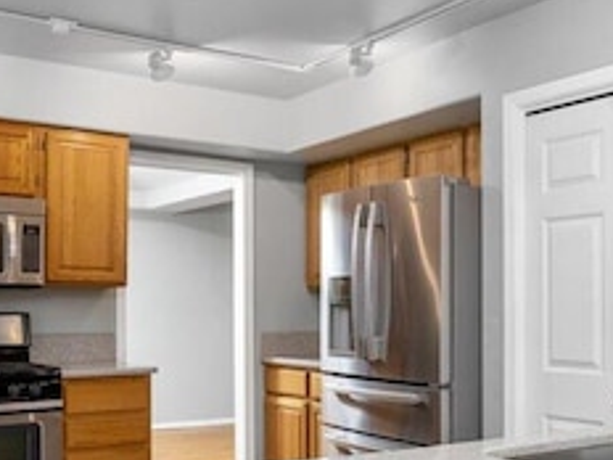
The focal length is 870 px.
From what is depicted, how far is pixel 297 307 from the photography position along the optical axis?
547 centimetres

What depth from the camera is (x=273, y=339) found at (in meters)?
5.35

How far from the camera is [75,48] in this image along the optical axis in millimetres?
4305

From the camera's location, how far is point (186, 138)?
4.87 meters

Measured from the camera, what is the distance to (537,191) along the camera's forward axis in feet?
11.3

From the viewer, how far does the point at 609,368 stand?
3.08m

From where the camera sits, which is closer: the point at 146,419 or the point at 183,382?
the point at 146,419

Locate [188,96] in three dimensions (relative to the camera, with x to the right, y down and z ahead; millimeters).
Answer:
(-630, -714, 4905)

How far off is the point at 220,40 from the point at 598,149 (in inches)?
72.2

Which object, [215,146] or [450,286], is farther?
[215,146]

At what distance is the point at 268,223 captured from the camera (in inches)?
215

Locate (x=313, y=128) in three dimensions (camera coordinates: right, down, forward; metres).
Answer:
(0.05, -0.56, 4.97)

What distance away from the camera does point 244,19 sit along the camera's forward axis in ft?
12.6

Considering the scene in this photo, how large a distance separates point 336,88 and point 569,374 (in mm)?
2170

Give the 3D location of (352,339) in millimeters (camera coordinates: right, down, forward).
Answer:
(229, 535, 4125)

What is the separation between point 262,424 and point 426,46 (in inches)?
97.9

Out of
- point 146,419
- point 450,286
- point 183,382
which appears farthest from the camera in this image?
point 183,382

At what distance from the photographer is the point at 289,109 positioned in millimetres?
5186

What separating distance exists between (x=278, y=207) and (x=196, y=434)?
3808 millimetres

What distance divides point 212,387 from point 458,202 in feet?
19.7

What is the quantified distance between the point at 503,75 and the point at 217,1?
1.20 metres

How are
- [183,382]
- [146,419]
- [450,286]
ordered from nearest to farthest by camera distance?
[450,286] → [146,419] → [183,382]
